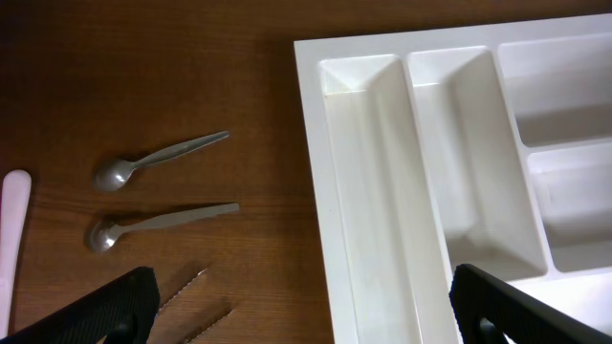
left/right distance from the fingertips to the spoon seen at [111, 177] 175 mm left
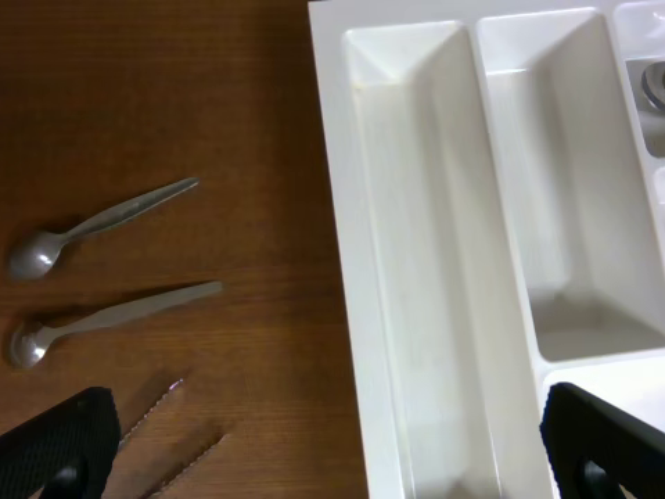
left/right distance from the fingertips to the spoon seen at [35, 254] 182 mm left
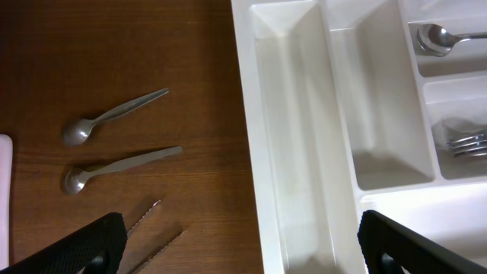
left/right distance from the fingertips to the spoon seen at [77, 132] 183 mm left
